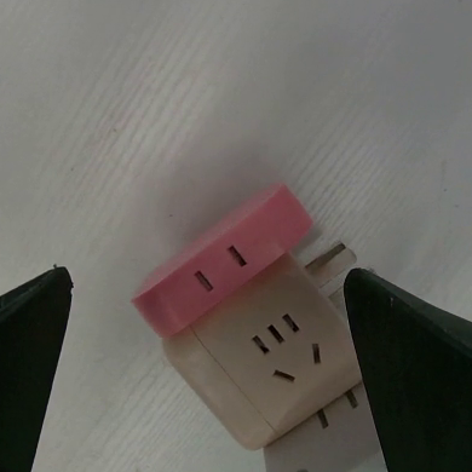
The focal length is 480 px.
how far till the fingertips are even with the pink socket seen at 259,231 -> 2.3 cm along the approach axis.
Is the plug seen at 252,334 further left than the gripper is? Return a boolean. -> false
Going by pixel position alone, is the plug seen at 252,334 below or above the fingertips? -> In the 2D image, the plug seen at 252,334 is below the fingertips.
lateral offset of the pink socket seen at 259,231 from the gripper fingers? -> About 1.8 cm to the right, I think.
